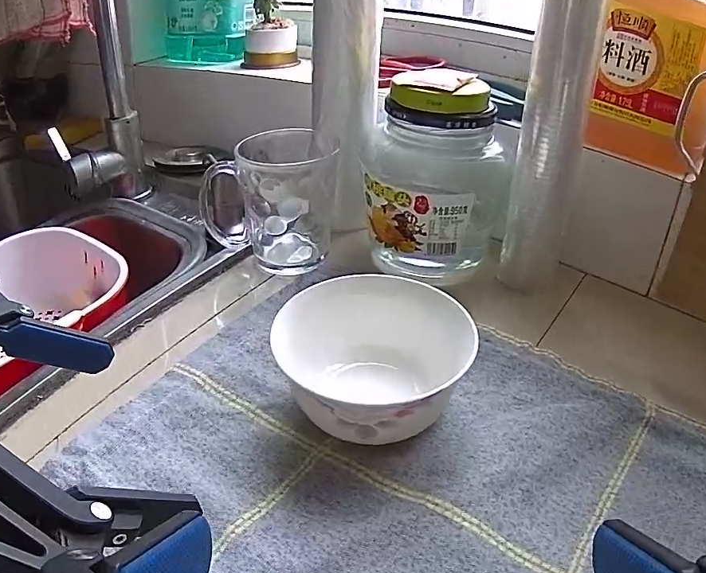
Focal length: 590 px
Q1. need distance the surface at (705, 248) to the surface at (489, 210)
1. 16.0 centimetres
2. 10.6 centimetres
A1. 1

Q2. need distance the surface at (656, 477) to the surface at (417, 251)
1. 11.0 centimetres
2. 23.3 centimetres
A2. 2

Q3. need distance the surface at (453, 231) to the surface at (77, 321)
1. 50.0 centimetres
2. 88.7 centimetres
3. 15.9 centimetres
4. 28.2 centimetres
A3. 4

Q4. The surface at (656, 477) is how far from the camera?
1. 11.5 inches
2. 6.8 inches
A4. 1

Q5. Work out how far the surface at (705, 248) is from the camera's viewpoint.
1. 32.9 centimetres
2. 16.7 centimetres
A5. 1

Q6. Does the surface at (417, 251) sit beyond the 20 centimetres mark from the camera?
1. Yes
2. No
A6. 1

